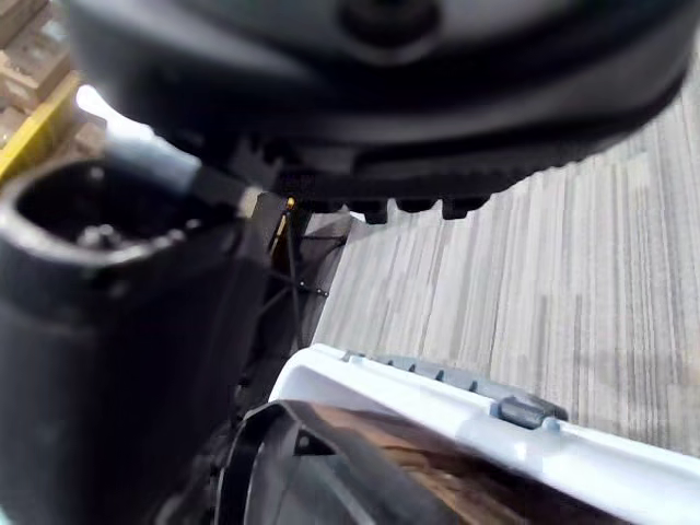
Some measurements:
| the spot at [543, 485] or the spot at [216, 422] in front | spot at [216, 422] |
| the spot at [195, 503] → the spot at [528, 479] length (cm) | 13 |
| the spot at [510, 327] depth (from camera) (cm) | 80 |
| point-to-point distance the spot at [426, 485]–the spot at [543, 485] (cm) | 6 |
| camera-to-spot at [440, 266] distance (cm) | 107 |
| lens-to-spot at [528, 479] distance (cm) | 14 |
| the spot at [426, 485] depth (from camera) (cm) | 18 |
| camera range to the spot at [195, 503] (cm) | 7 |
